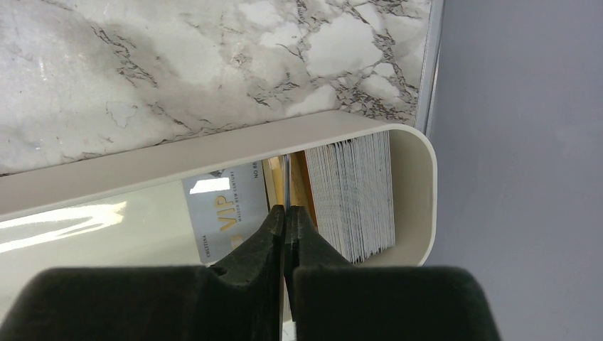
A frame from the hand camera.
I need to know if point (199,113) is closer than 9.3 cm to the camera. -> No.
